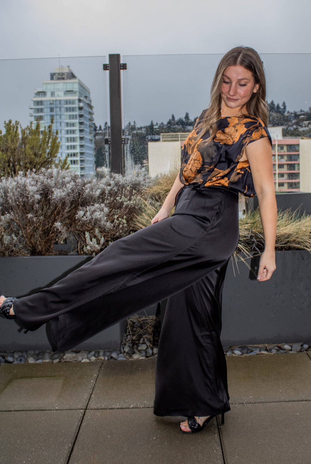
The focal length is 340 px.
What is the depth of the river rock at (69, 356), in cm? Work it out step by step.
Edges: (62, 357), (77, 357)
Real span: about 11.5 cm
Span in the image = 77 - 62 = 15 px
Depth = focal length * real span / span in the image = 340 * 11.5 / 15 = 260.7 cm
